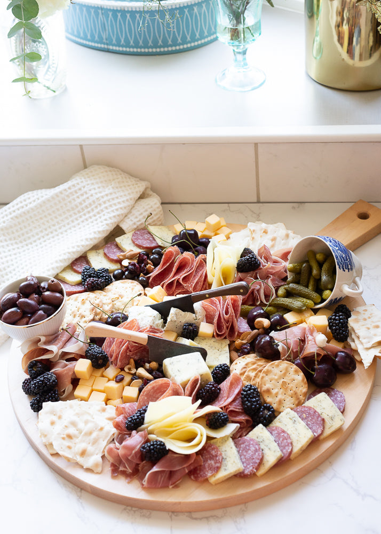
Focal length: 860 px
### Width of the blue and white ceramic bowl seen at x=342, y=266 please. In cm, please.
Roughly 10.8 centimetres.

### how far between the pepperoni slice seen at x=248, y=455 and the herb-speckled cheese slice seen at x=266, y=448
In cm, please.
It's about 2.2 centimetres.

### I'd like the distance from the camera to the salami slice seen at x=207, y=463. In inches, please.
I'd estimate 39.8 inches.

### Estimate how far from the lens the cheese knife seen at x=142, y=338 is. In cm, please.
Depth: 110.4 centimetres.

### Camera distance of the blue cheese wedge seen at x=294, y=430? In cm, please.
Estimated at 103.4 centimetres.

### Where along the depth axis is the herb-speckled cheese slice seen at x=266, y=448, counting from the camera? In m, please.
1.018 metres from the camera.

